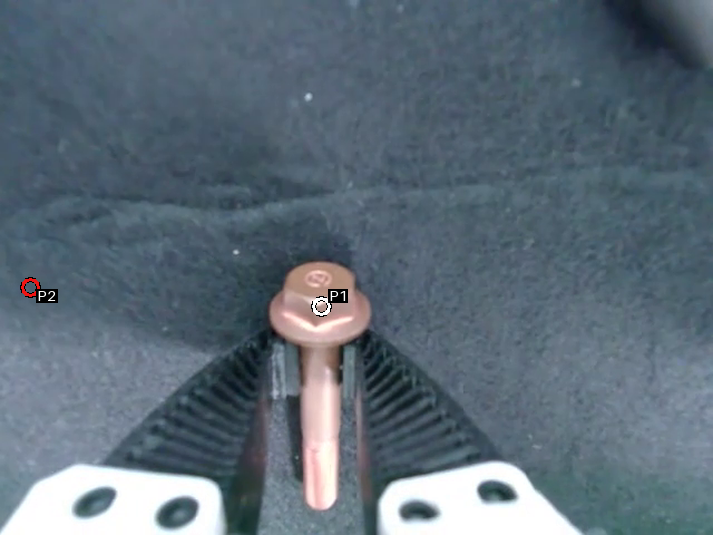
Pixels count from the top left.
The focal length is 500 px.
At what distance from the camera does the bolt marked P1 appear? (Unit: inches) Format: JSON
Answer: {"estimate_in": 4.2}
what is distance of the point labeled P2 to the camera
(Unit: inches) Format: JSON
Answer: {"estimate_in": 4.5}
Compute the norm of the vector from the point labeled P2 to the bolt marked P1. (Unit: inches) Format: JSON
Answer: {"estimate_in": 2.6}
